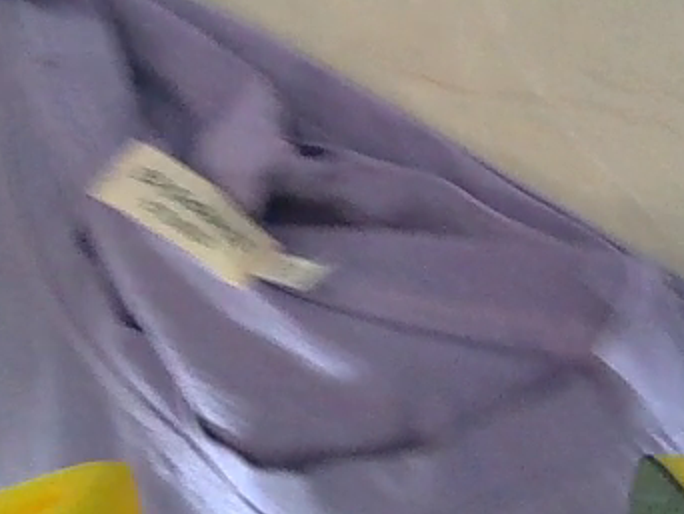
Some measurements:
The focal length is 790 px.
how far forward must the claw go to be level with the t-shirt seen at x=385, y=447
I need it in metres. -> 0.065 metres
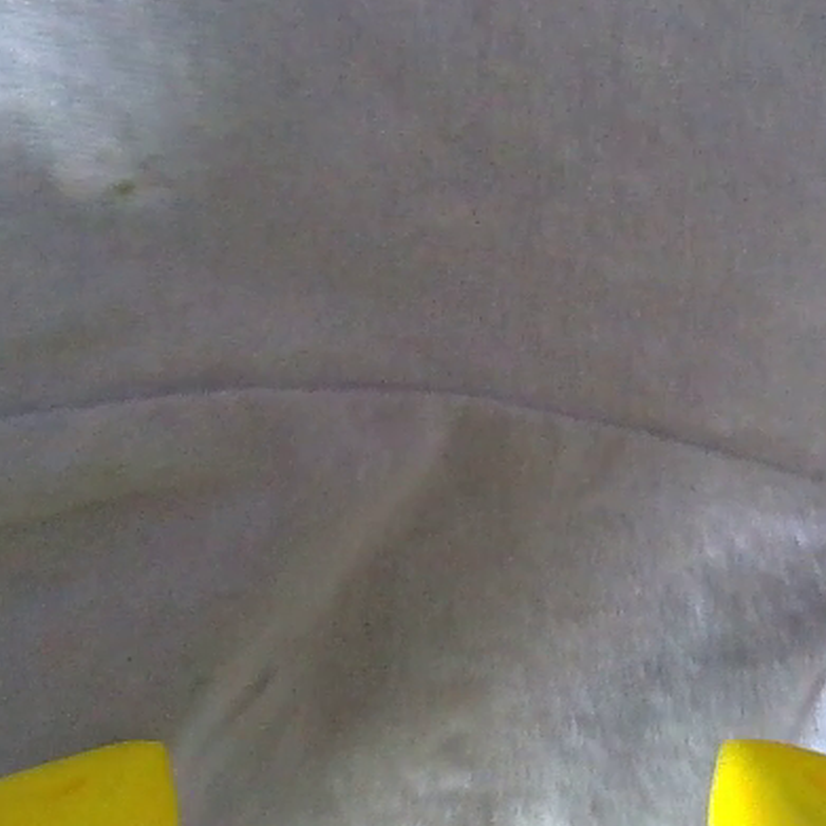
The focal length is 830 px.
how far forward must the claw go to be level with the cloth seen at x=444, y=396
I need it in metres. -> 0.024 metres
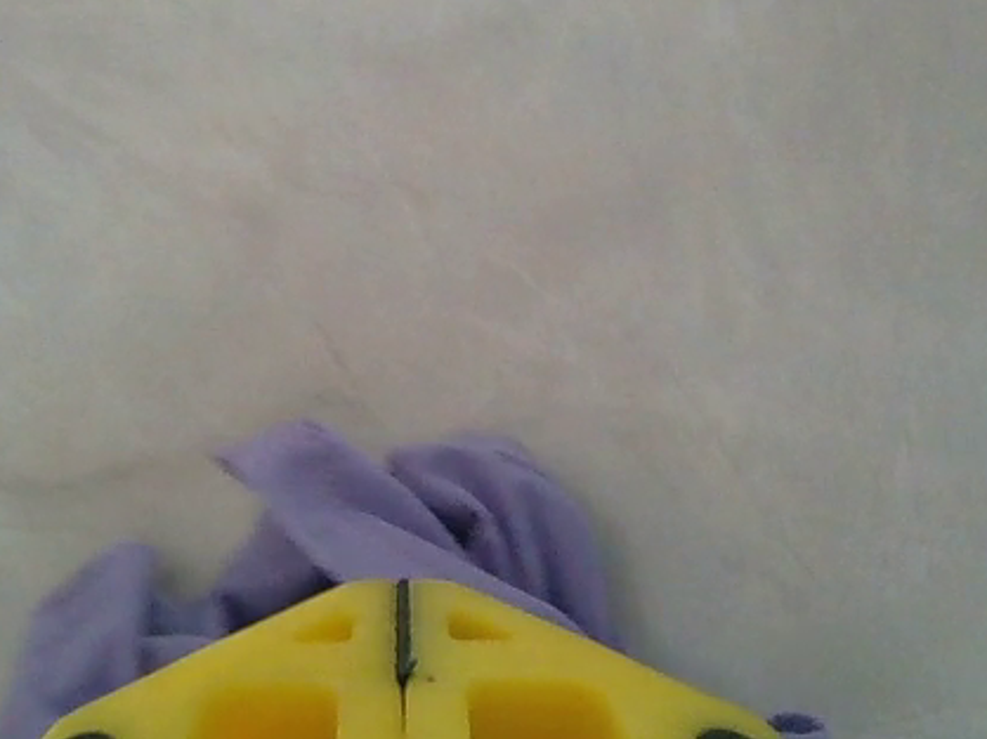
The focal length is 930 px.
how far forward must the claw go to be level with the purple cloth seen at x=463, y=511
I need it in metres. -> 0.107 metres
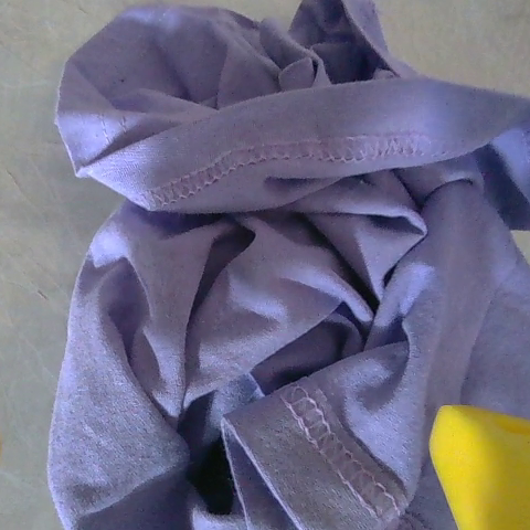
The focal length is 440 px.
how far forward must the claw go to be level with the purple cloth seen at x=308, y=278
I need it in metres. -> 0.038 metres
